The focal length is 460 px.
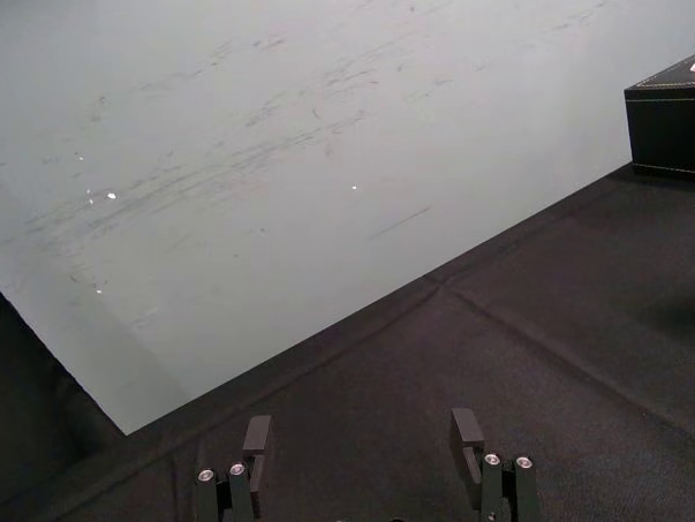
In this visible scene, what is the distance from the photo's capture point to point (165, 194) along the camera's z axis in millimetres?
623

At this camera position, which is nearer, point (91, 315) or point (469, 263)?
point (469, 263)

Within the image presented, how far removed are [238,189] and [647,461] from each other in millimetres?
557

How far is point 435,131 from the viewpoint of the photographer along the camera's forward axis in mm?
722

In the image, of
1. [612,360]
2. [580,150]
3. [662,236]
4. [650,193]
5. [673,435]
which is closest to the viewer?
[673,435]

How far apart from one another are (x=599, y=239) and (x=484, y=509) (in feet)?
1.34

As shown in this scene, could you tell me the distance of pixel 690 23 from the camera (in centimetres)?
82.0

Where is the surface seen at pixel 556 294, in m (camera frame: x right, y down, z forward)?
(0.190, 0.030, 0.416)

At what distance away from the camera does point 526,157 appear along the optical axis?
2.610ft

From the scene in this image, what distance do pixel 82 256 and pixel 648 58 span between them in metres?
0.99

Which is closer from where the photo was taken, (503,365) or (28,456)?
(503,365)

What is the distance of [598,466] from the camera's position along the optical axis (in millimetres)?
253

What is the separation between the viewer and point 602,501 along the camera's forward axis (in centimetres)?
23.3

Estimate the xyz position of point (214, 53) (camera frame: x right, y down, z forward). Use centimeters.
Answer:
(-17.4, -27.3, 59.3)

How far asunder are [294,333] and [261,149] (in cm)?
29.8

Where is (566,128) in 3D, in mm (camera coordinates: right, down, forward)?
(388, -236, 805)

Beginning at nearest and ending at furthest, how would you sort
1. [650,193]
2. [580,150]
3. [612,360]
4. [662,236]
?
[612,360], [662,236], [650,193], [580,150]

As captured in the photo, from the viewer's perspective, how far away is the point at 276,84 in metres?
0.63

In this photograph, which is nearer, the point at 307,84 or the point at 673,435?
the point at 673,435

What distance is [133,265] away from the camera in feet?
2.10

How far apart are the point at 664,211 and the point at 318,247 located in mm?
450

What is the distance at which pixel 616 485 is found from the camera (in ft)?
0.78

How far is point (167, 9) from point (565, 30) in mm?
614
